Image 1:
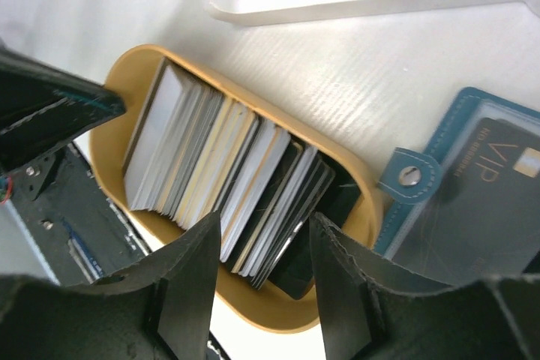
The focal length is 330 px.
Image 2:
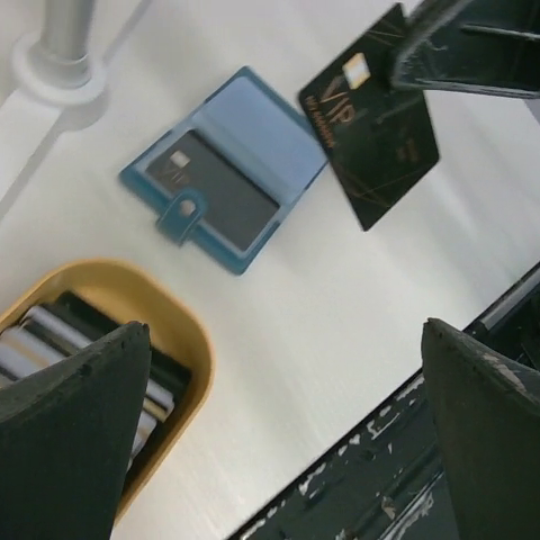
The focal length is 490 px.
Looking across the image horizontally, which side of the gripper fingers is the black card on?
right
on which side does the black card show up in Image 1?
right
